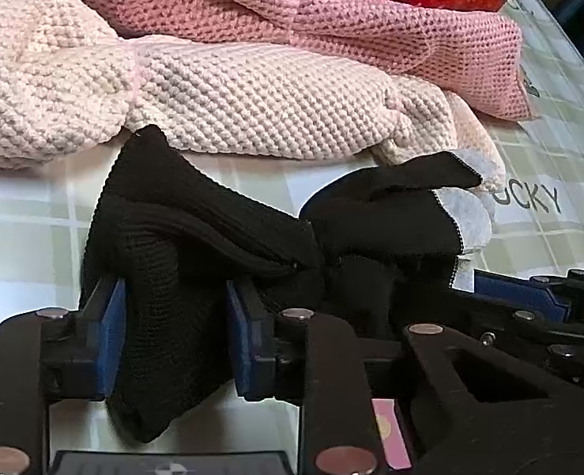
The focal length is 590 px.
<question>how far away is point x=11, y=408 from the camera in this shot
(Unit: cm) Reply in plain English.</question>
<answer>In camera coordinates, point x=11, y=408 has a depth of 7.2 cm.</answer>
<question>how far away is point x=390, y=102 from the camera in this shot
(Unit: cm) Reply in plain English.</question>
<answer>In camera coordinates, point x=390, y=102 has a depth of 25.7 cm.</answer>
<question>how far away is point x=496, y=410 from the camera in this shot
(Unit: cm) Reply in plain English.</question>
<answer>In camera coordinates, point x=496, y=410 has a depth of 7.6 cm.</answer>
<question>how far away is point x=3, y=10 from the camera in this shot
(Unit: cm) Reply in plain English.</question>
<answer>In camera coordinates, point x=3, y=10 has a depth of 15.2 cm.</answer>
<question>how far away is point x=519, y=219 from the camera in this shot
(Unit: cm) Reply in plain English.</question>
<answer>In camera coordinates, point x=519, y=219 has a depth of 31.9 cm.</answer>
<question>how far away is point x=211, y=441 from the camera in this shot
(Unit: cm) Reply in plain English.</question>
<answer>In camera coordinates, point x=211, y=441 has a depth of 16.2 cm.</answer>
